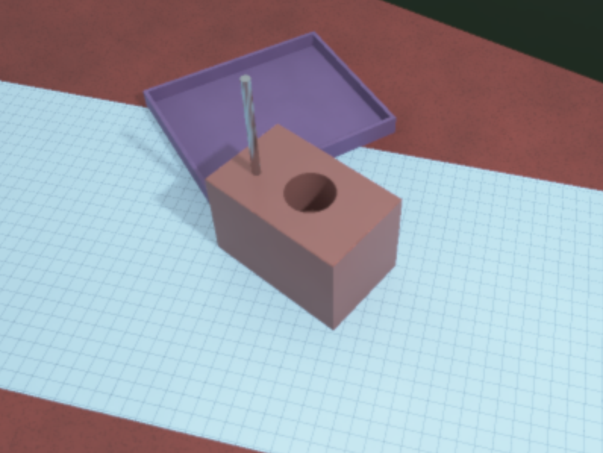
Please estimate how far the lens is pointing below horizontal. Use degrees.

51 deg

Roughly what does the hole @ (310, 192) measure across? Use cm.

2.7 centimetres

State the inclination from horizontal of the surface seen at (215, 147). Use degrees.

0 deg

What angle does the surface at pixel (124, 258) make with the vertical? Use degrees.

90 deg

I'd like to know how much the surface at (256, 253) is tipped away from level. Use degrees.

90 deg

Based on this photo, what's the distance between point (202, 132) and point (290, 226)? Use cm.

14.7 centimetres

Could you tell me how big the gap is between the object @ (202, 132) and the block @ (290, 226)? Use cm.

0.8 centimetres

